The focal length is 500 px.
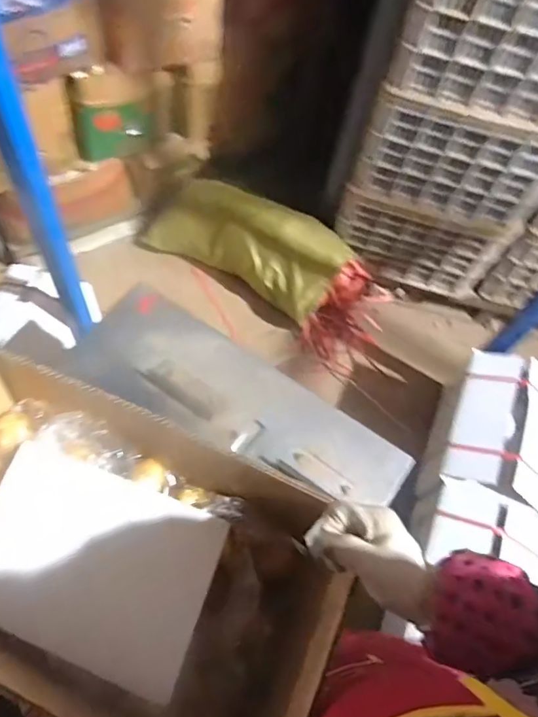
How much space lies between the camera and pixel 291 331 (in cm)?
176.1

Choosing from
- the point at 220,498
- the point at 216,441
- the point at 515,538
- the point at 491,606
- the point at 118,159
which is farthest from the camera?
the point at 118,159

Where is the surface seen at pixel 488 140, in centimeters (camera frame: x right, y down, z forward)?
(55.1, -54.5, 139.4)

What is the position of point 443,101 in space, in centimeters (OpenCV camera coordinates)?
(41.6, -61.7, 133.0)

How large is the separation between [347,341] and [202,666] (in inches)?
55.85

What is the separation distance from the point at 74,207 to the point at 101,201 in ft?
0.316

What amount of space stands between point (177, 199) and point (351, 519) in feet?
5.170

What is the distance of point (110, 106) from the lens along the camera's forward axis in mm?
1515

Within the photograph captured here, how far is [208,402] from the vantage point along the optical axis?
81.4 cm

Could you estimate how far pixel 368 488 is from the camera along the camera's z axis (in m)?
0.770

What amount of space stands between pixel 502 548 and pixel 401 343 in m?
0.870

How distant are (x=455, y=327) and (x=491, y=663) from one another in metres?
1.757

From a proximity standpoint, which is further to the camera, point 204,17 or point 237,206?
point 237,206

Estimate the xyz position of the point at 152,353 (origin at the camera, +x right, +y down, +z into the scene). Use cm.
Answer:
(-20.1, -0.6, 83.7)

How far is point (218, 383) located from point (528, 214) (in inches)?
47.89

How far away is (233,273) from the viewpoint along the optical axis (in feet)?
5.952

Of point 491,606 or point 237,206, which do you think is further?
point 237,206

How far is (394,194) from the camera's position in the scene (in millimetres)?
1593

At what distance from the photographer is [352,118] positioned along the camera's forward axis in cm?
157.0

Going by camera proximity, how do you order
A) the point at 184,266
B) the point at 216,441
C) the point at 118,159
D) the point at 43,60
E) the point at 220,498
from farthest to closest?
the point at 184,266
the point at 118,159
the point at 43,60
the point at 216,441
the point at 220,498

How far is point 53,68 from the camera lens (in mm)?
1325

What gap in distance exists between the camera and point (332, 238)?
1.712m
